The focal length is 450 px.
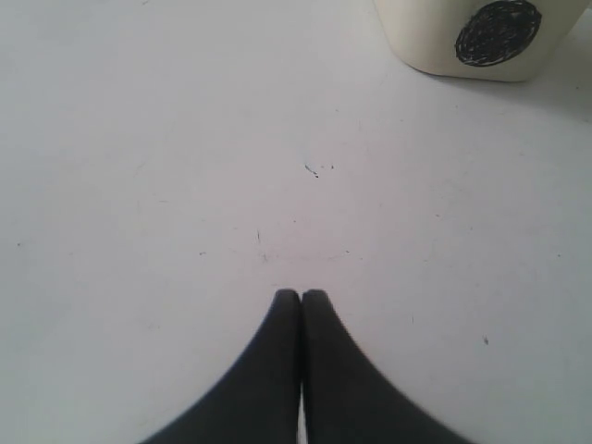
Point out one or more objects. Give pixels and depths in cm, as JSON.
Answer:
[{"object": "circle bin", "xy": [482, 36], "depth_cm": 43.0}]

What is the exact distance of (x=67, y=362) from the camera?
21.8 cm

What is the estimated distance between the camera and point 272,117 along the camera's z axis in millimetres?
384

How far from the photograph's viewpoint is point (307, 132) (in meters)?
0.379

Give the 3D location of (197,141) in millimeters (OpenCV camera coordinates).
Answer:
(-75, -47, 351)

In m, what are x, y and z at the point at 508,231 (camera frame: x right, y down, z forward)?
(0.159, 0.022, 0.341)

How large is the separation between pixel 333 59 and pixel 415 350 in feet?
0.978

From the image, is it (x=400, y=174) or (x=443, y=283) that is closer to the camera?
(x=443, y=283)

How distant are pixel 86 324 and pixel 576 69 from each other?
0.535m

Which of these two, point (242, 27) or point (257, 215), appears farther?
point (242, 27)

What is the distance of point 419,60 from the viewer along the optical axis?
17.79 inches

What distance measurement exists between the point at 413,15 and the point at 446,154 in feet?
0.485

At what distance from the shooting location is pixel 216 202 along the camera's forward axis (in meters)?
0.313

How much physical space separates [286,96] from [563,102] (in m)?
0.285

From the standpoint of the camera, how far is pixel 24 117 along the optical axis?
1.106 feet

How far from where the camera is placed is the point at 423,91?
44.2 centimetres

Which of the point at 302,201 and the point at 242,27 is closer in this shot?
the point at 302,201

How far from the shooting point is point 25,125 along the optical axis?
332 millimetres
